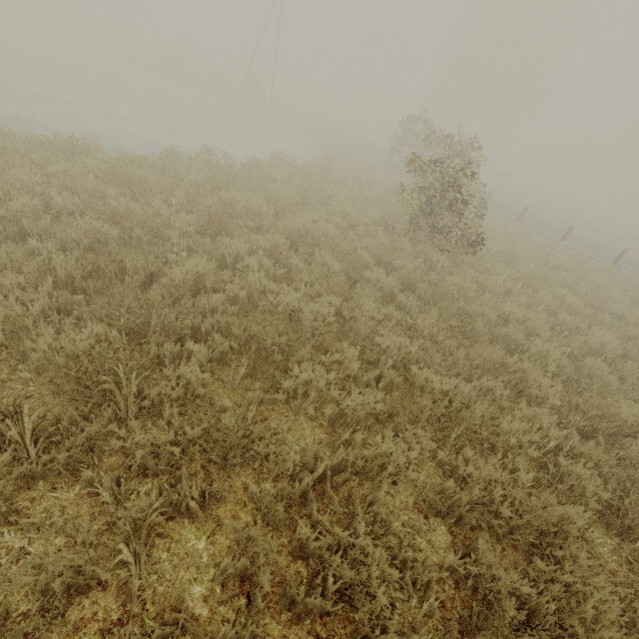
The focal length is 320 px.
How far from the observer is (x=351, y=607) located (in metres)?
2.27

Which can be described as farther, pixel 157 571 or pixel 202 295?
pixel 202 295

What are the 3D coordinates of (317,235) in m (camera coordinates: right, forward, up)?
(-0.05, 6.73, 1.78)

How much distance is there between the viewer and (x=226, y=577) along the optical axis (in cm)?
227

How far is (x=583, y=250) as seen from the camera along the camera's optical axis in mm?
16594

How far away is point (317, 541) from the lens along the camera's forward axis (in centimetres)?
266

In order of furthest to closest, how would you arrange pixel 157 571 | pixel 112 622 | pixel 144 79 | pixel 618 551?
pixel 144 79
pixel 618 551
pixel 157 571
pixel 112 622

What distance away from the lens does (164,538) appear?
239 cm

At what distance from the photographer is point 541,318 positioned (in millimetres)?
6324

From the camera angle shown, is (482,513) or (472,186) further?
(472,186)

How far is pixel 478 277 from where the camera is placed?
301 inches

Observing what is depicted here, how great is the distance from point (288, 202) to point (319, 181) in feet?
16.5

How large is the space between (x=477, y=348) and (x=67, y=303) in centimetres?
563

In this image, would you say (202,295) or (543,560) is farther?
(202,295)

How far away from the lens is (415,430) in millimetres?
3496

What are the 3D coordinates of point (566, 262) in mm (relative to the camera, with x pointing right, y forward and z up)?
(8931, 11547, 2075)

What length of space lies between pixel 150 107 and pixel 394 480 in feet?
78.5

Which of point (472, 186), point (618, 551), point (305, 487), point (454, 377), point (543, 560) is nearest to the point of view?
point (305, 487)

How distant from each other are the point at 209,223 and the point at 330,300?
3092mm

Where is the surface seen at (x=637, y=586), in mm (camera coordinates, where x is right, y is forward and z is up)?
(2648, 2660, -2224)
